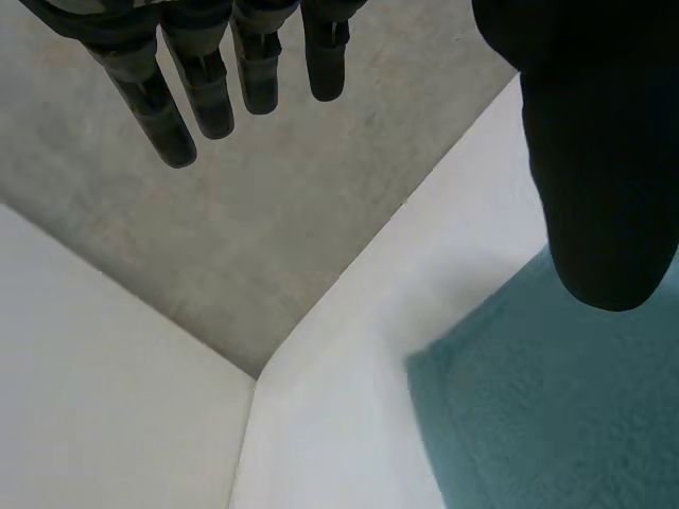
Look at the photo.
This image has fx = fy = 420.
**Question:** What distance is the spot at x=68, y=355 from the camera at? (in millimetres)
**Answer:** 372mm

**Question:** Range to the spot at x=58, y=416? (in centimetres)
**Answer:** 31.9cm

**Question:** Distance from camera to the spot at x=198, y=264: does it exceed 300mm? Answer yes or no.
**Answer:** Yes

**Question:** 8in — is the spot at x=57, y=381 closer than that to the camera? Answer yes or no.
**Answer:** No

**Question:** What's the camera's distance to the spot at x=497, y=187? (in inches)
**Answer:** 15.2in

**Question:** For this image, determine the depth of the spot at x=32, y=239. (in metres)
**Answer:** 0.469m

